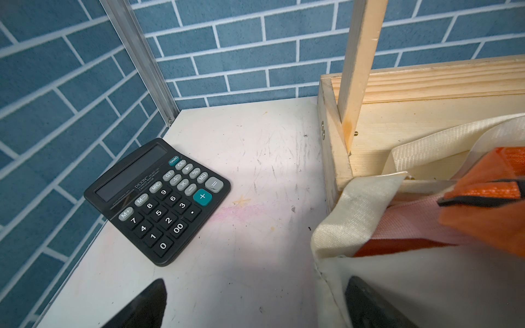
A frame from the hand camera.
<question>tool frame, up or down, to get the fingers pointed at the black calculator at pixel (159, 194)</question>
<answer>down</answer>
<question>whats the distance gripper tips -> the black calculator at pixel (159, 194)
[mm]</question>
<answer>178</answer>
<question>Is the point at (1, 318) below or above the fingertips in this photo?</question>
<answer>below</answer>
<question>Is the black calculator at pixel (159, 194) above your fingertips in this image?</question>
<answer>yes</answer>
